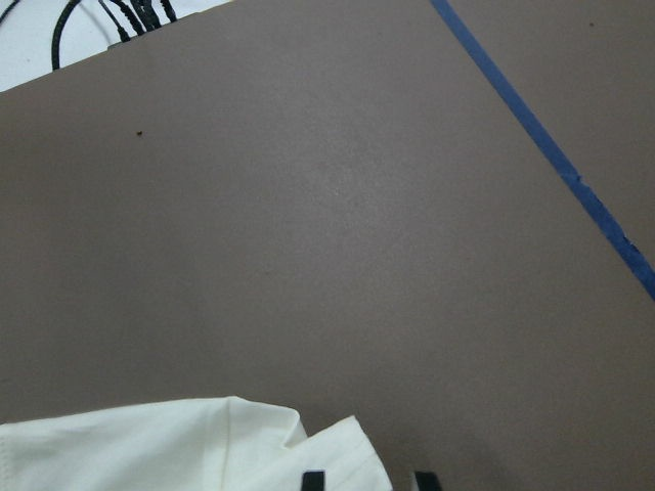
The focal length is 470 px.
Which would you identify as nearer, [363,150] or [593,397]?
[593,397]

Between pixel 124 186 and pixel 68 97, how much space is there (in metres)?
0.086

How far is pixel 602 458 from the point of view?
20.9 cm

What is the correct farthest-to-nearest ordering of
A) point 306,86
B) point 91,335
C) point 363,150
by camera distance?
point 306,86 → point 363,150 → point 91,335

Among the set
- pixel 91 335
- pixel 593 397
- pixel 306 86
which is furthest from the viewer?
pixel 306 86

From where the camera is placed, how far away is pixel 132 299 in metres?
0.256

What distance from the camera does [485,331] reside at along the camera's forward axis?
234 millimetres

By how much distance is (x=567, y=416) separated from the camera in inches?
8.53

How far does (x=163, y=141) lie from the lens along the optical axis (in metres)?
0.294

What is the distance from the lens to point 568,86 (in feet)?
0.938

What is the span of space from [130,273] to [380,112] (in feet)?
0.570

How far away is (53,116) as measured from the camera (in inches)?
12.15

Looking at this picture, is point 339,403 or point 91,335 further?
point 91,335

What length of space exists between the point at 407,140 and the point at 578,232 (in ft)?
0.348

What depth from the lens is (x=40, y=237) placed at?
27.5 centimetres

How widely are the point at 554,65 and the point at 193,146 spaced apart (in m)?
0.228

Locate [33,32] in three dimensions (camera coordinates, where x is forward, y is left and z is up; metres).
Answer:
(0.494, 0.310, 0.223)

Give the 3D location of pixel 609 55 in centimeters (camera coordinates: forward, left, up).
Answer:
(29.2, -17.4, 11.7)

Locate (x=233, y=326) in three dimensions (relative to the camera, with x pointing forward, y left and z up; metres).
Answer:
(0.245, 0.049, -0.043)

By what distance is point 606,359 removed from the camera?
0.225 meters

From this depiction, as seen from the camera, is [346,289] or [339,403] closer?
[339,403]

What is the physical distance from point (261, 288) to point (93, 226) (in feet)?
0.356

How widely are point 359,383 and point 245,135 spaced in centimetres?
16.2
